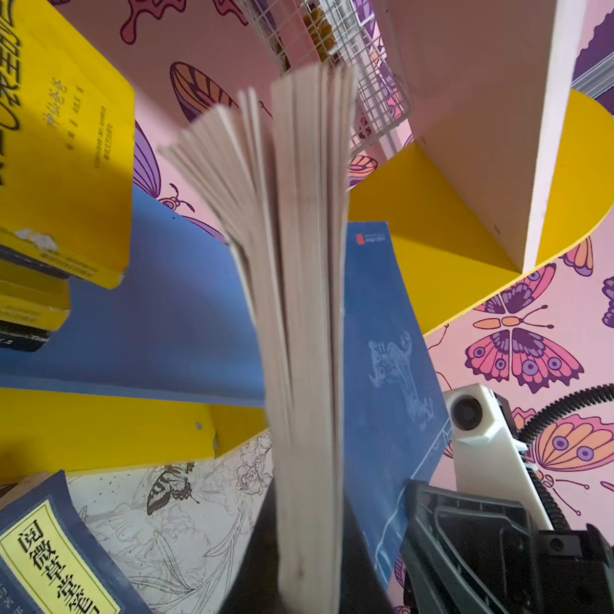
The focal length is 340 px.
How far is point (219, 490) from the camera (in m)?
0.41
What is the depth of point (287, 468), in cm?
7.1
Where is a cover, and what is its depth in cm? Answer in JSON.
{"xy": [398, 425], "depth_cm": 16.2}
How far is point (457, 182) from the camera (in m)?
0.35
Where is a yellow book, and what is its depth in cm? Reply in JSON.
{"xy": [9, 288], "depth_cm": 14.6}
